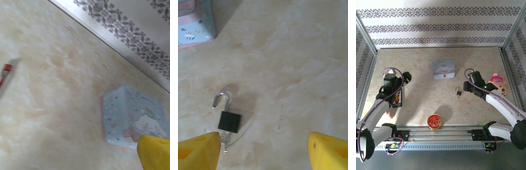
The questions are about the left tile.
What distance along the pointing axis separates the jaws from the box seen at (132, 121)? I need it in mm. For the fingertips to be even with the box seen at (132, 121), the arm must advance 170 millimetres.
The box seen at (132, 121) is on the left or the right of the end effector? In this image, the box seen at (132, 121) sits on the gripper's right.
